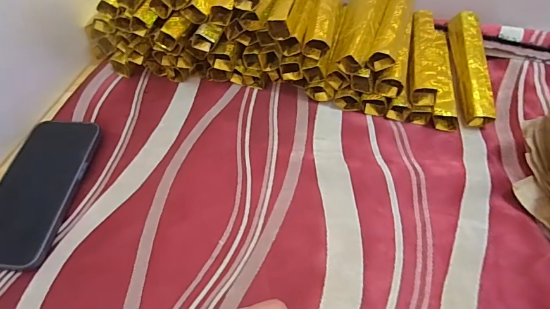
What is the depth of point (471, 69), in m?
0.36
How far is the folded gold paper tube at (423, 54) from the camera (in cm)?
37.6
